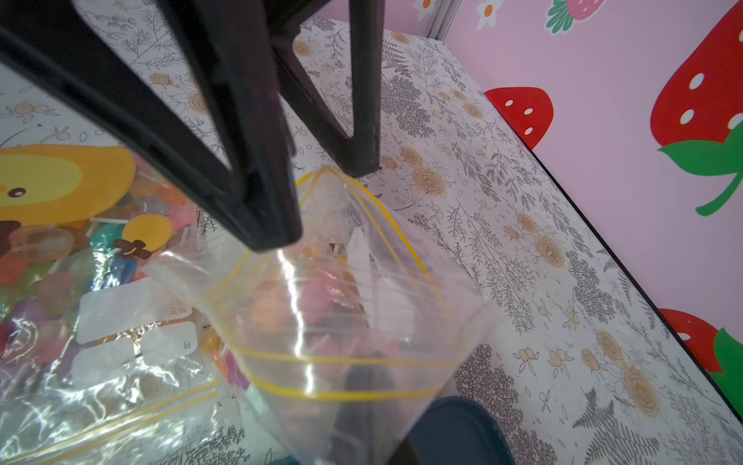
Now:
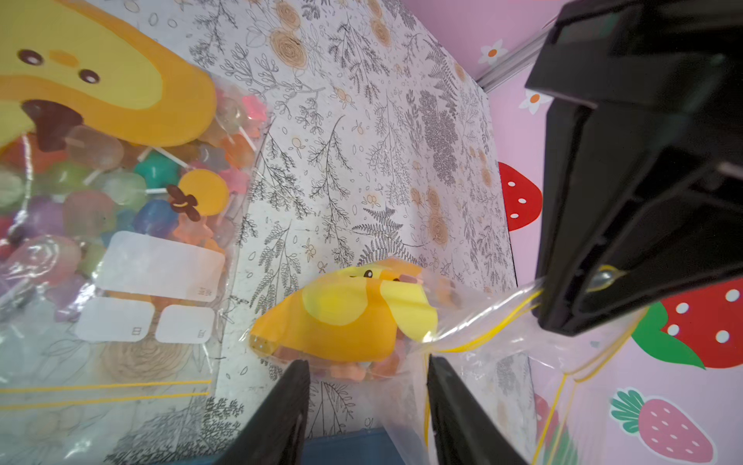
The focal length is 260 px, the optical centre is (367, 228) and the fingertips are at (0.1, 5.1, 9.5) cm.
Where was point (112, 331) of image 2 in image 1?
[105, 374]
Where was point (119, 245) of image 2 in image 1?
[86, 304]
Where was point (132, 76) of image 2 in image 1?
[52, 176]
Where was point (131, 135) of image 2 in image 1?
[64, 217]
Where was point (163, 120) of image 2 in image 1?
[88, 194]
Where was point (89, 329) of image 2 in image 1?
[85, 380]
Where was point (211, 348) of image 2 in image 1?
[203, 355]
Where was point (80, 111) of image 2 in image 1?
[16, 219]
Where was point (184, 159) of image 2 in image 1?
[124, 217]
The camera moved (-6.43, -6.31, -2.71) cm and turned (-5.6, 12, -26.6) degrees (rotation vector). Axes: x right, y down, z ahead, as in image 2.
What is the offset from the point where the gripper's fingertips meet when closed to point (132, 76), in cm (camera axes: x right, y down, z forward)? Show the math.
Match in image 1: (52, 176)
Lens distortion: small
Without the rotation = (52, 176) rotated by (5.6, -12, 26.6) degrees = (-61, -88)
Disparity in x = -61 - 132 = -193 px
Pixels from centre = -61 - 367 = -428 px
Depth = (focal length * move right - pixels from centre * move ahead) / disparity = (260 * (-6.43) - (-428) * (-2.71)) / (-193) = (-1671.8 - 1159.88) / (-193) = -2831.68 / (-193) = 14.7 cm
Right of the camera ≈ -13.3 cm
Down from the camera ≈ -8.0 cm
Offset = (right, down, depth) - fingertips = (-13.3, -8.0, 14.7) - (0.1, 5.1, 9.5) = (-13.4, -13.1, 5.2) cm
If I closed now, would that point be between the fingertips? no
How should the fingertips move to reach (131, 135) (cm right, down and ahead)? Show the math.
Match in image 1: (64, 217)
Lens distortion: small
Without the rotation = (64, 217) rotated by (5.6, -12, 26.6) degrees = (-62, -22)
Disparity in x = -62 - 131 = -193 px
Pixels from centre = -62 - 367 = -429 px
Depth = (focal length * move right - pixels from centre * move ahead) / disparity = (260 * (-6.43) - (-429) * (-2.71)) / (-193) = (-1671.8 - 1162.59) / (-193) = -2834.39 / (-193) = 14.7 cm
Right of the camera ≈ -13.3 cm
Down from the camera ≈ -4.9 cm
Offset = (right, down, depth) - fingertips = (-13.3, -4.9, 14.7) - (0.1, 5.1, 9.5) = (-13.4, -10.0, 5.2) cm
If I closed now, would that point be between the fingertips? no
